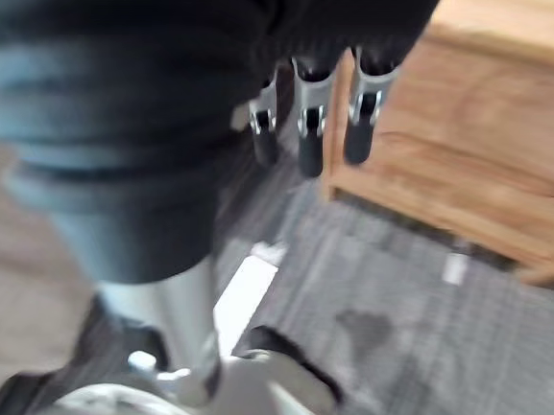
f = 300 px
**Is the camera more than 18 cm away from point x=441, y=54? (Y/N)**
Y.

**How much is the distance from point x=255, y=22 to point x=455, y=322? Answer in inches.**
26 in.

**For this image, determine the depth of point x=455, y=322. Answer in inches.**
22 in.

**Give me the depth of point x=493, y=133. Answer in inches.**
14 in.

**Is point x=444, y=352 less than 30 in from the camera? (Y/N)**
Y.

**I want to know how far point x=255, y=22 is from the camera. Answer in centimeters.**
5 cm.

